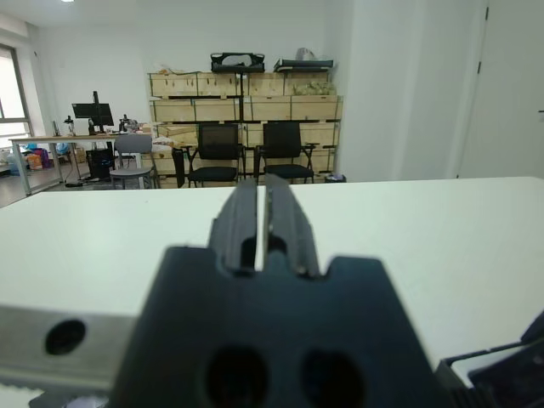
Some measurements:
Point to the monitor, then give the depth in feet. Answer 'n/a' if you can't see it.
column 92, row 110, 10.5 ft
